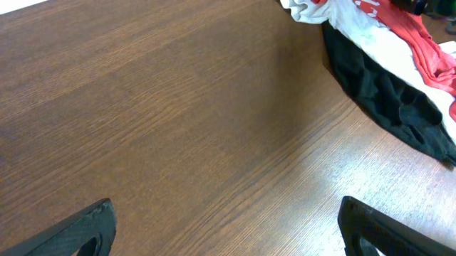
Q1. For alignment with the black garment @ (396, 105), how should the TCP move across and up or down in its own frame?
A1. Right by 29.7 cm and down by 7.0 cm.

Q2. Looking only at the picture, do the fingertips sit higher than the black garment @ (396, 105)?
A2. No.

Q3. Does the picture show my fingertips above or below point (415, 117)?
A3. Below.

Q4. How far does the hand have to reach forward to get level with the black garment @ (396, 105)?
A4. Approx. 31.3 cm.

